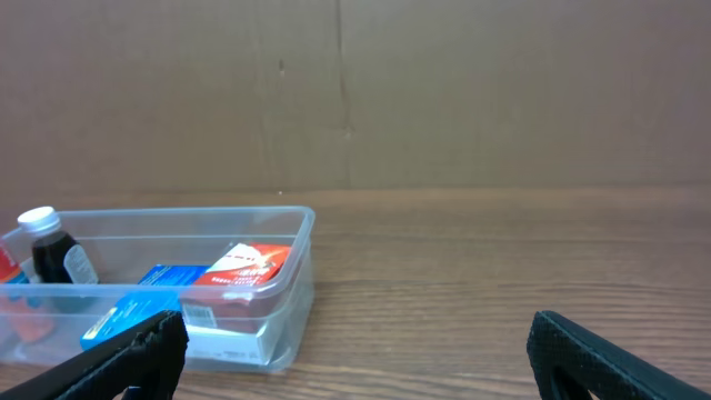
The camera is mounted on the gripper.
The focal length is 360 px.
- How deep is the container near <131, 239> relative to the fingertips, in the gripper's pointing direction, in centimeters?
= 28.5
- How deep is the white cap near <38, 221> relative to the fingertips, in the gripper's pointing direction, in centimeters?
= 24.8
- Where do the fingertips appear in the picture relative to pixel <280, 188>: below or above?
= below
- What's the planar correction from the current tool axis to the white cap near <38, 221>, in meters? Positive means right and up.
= (-0.322, -0.102)
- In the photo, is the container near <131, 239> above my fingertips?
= yes
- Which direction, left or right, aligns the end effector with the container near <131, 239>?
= left
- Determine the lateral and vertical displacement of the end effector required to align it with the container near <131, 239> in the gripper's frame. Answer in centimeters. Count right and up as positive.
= (-25.8, -14.4)
